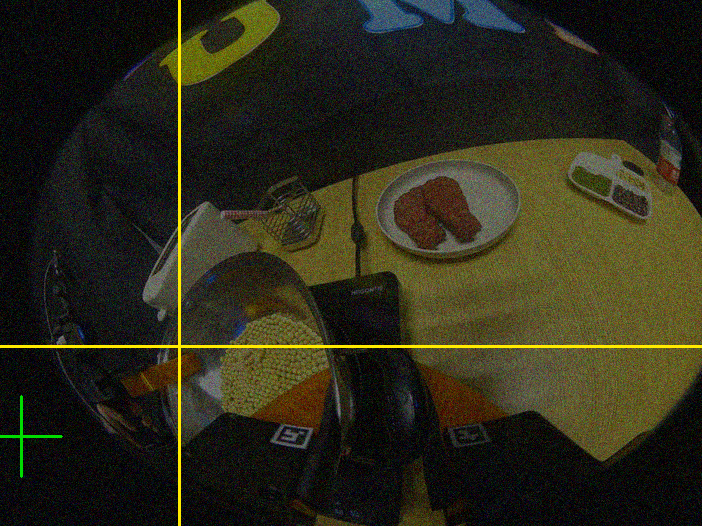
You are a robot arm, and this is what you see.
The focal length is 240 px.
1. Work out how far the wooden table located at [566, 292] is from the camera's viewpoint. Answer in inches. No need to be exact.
Around 7 inches
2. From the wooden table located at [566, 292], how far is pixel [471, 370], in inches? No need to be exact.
Around 5 inches
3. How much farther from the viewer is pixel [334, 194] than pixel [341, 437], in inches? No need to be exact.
Around 16 inches
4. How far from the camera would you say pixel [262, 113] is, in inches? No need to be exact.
Around 14 inches
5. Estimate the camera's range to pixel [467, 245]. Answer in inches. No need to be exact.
Around 10 inches
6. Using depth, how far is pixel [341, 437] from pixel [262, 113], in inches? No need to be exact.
Around 22 inches
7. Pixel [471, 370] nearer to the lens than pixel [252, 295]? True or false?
True
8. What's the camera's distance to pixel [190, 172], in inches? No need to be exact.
Around 19 inches
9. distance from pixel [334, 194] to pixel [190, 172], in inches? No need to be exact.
Around 16 inches
